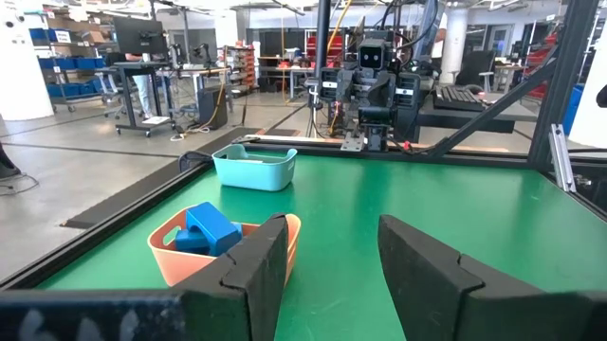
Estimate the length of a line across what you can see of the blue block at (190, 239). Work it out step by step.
Physical span ≈ 3.6 cm
Opposite edges: (175, 238), (208, 242)
Span in pixels = √((208 − 175)² + (242 − 238)²) = 33 px
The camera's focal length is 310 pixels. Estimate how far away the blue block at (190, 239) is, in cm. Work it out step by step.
Distance from the camera = focal length × physical span ÷ span in pixels = 310 × 3.6 ÷ 33 = 33.8 cm
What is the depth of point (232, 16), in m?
4.466
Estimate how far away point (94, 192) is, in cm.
239.1
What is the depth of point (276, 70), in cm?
470.7
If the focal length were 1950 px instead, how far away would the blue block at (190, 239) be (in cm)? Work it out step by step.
Distance from the camera = focal length × physical span ÷ span in pixels = 1950 × 3.6 ÷ 33 = 212.7 cm
